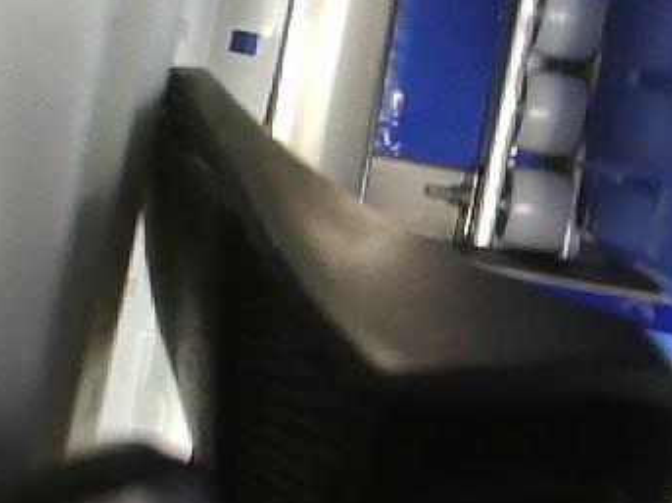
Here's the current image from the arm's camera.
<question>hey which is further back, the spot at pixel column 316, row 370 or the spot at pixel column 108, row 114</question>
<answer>spot at pixel column 108, row 114</answer>
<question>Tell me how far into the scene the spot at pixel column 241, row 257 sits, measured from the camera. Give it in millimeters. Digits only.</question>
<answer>85</answer>
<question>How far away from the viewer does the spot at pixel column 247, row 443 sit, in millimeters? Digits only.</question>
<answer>86</answer>
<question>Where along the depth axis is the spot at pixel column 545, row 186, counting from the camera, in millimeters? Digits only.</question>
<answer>336</answer>
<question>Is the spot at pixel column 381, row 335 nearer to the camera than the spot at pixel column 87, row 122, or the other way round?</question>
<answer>spot at pixel column 381, row 335</answer>
